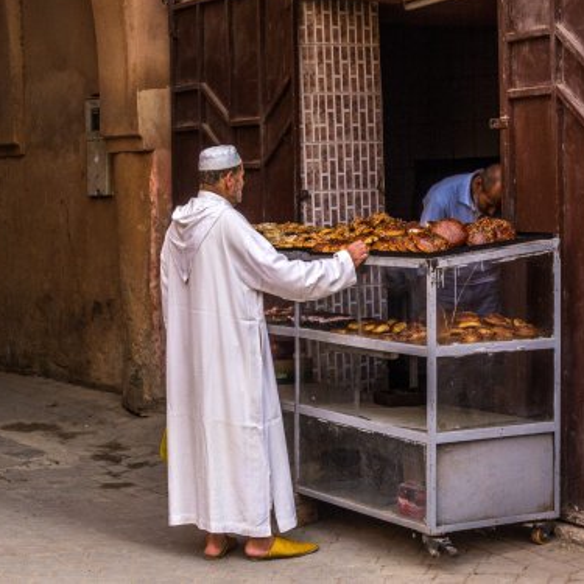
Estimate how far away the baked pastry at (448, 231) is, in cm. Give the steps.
Edge pixels: (432, 222), (463, 244)
True size: about 15.8 cm
Size in pixels = sqrt((463 - 432)^2 + (244 - 222)^2) = 38 px
Focal length: about 1460 px
Distance = focal length * true size / size in pixels = 1460 * 15.8 / 38 = 607.1 cm
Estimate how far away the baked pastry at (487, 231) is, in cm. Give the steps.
Edge pixels: (466, 235), (514, 228)
True size: about 19.9 cm
Size in pixels = sqrt((514 - 466)^2 + (235 - 228)^2) = 49 px
Distance = focal length * true size / size in pixels = 1460 * 19.9 / 49 = 592.9 cm
